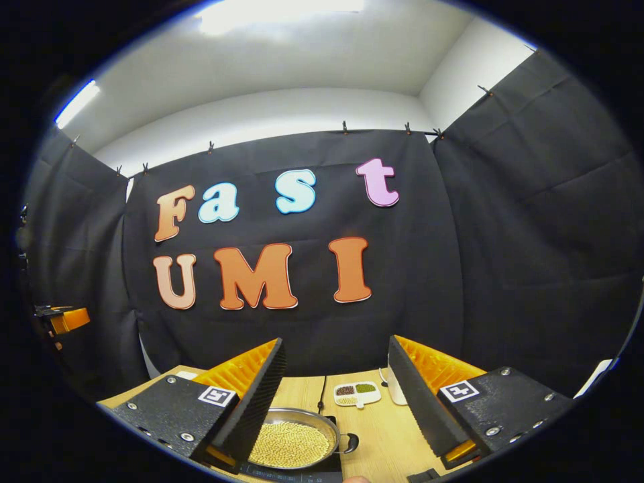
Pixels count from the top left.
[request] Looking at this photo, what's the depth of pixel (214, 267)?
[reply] about 36.1 inches
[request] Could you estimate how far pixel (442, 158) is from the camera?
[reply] about 39.9 inches
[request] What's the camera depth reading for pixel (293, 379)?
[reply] about 29.1 inches
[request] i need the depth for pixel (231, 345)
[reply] about 33.9 inches
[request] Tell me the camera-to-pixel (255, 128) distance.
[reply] about 55.2 inches
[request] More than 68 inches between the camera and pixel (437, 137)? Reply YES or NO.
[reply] NO
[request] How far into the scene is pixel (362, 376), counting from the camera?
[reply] about 27.4 inches
